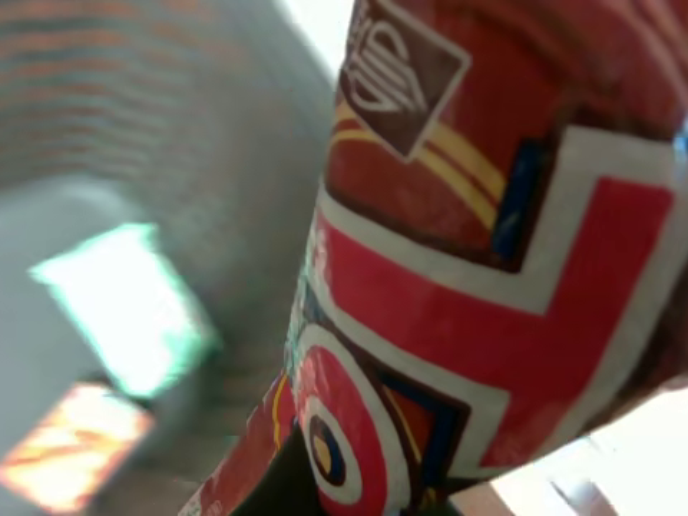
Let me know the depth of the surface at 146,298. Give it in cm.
The surface at 146,298 sits about 38.1cm away.

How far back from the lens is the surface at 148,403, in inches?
14.5in, roughly.

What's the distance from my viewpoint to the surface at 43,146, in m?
I'd say 0.344m.

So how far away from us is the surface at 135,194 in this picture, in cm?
About 39.1cm from the camera.

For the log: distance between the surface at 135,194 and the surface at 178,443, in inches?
Somewhere around 8.0in.

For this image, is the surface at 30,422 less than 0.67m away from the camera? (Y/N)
Y

